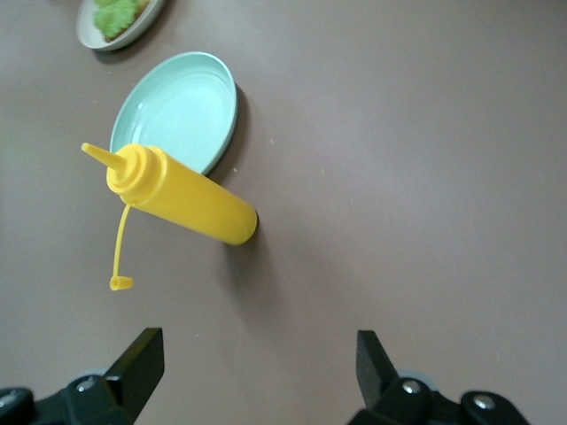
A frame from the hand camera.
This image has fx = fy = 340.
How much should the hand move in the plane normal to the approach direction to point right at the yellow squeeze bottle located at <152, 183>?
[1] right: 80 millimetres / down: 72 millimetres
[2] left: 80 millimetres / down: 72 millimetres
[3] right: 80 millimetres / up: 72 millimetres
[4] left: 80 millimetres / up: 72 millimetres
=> [4]
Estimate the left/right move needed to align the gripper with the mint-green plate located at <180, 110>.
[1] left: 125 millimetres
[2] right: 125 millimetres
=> [1]
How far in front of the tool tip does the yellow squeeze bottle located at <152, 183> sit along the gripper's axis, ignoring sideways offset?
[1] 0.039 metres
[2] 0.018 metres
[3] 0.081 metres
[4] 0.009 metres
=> [3]
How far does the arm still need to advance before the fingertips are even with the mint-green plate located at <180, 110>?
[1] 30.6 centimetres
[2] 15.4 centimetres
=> [1]
